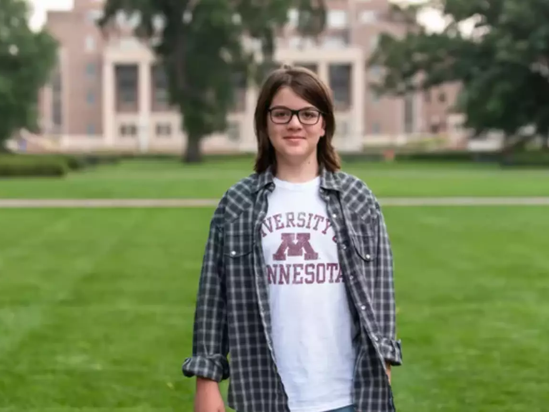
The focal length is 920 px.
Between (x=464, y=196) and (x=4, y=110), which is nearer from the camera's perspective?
(x=464, y=196)

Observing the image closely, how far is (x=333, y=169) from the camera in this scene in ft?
9.46

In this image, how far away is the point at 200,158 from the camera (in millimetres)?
55303

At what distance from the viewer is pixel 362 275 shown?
2.71 metres

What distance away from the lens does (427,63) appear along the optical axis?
53.9 metres

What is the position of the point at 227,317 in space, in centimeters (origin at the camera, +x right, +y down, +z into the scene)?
(-14, 34, 282)

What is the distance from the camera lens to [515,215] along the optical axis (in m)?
17.8

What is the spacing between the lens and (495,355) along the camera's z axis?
6.96 m

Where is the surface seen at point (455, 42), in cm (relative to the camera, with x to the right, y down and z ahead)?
(1031, -932, 5224)

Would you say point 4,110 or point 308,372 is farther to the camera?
point 4,110

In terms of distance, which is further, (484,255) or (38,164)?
(38,164)

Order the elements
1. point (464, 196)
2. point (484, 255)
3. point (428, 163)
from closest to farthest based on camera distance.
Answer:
point (484, 255), point (464, 196), point (428, 163)

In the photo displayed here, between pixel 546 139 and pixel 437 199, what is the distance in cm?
3492

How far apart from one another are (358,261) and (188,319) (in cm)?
585

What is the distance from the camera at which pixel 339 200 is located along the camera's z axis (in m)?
2.75

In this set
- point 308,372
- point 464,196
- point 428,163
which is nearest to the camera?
point 308,372

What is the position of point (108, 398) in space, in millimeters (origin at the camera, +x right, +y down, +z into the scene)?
(-1061, 1236, 5925)

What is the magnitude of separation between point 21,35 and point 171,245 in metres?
48.5

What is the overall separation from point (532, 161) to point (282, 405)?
143ft

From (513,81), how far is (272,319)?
47328 millimetres

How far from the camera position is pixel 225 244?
278 centimetres

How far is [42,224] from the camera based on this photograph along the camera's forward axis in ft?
55.7

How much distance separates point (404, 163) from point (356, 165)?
10.3 ft
